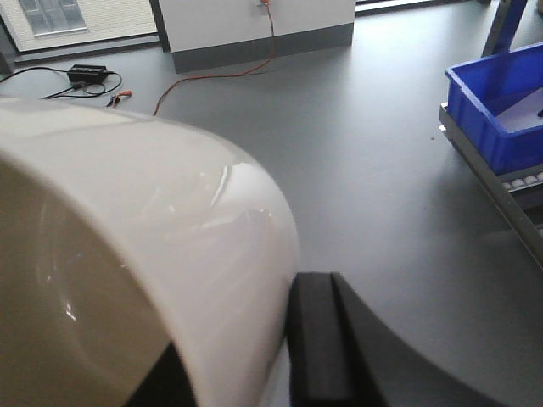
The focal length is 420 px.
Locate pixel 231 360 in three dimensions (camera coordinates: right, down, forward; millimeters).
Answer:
(-8, 34, 82)

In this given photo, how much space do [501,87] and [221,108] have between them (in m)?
1.116

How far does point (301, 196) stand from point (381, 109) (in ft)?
1.983

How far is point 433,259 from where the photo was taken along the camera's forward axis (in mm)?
1284

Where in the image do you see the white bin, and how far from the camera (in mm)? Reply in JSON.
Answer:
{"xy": [145, 220], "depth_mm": 80}

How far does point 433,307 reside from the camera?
3.870 ft

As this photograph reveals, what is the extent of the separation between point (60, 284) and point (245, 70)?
2.057m

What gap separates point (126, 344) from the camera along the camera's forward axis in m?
0.170

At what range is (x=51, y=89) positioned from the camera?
2.128m

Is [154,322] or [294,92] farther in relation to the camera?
[294,92]

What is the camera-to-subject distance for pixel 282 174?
1592 mm

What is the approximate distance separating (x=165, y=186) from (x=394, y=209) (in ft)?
4.641

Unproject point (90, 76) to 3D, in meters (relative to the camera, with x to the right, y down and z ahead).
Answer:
(-0.910, -0.557, 2.132)

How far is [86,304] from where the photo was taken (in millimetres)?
170

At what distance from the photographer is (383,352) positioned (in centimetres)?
7.9

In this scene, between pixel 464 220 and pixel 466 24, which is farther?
pixel 466 24

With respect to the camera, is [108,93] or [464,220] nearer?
[464,220]

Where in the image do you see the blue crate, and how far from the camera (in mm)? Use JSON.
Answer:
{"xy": [499, 108], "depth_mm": 1350}

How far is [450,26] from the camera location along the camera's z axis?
2.263m
